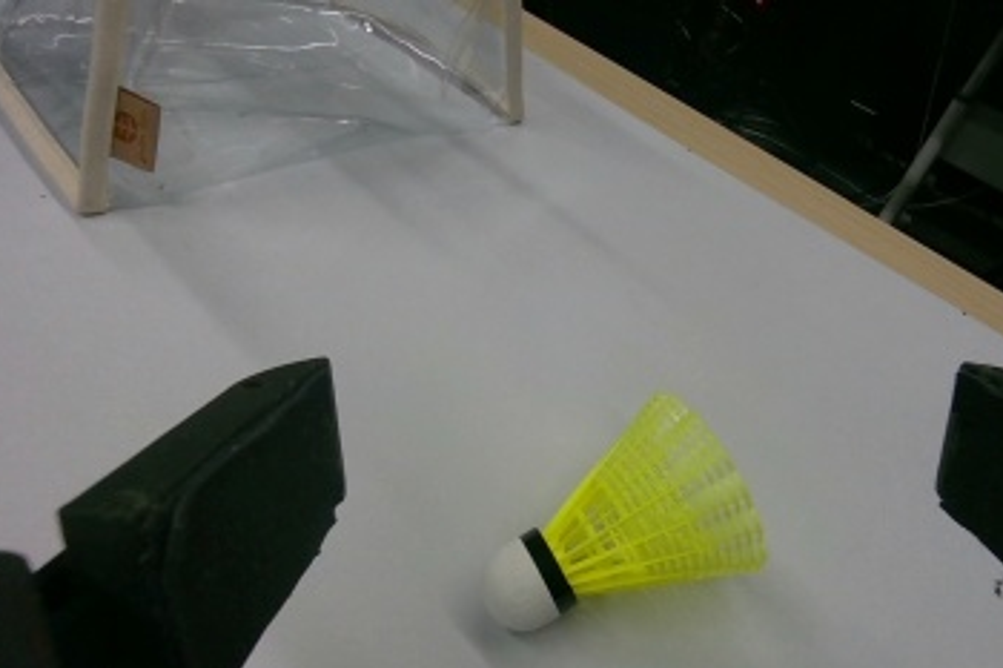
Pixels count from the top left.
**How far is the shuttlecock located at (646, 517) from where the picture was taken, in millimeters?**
179

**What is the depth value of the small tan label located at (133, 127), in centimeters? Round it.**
27

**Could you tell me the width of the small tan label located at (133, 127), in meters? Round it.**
0.02

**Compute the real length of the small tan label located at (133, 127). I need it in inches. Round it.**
1

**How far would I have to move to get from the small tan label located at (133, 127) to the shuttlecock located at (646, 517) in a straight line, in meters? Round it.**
0.27

